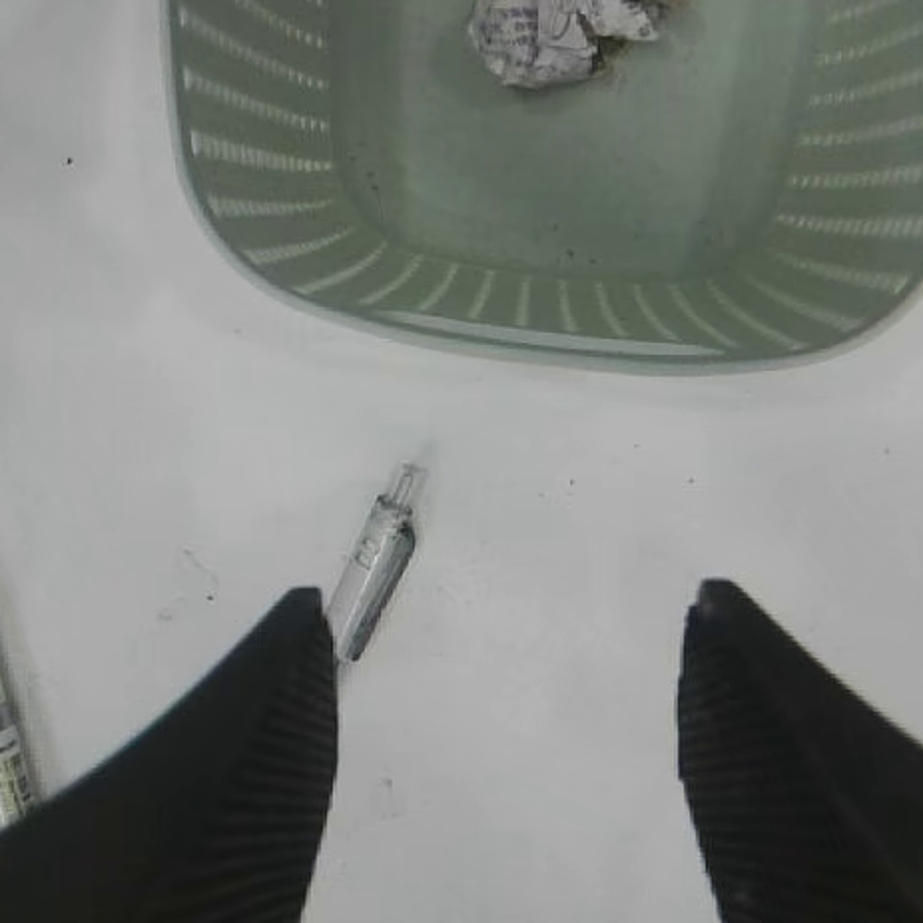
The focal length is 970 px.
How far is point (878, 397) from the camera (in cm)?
27.6
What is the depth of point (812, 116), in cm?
24.9
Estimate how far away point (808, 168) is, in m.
0.25
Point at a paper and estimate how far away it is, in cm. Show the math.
Pixel: (539, 26)
Edges: (469, 26), (654, 26)
Size in pixels = 654 - 469 = 185 px
Physical size ≈ 4.6 cm
Depth = focal length × physical size / size in pixels = 970 × 4.6 / 185 = 24.1 cm
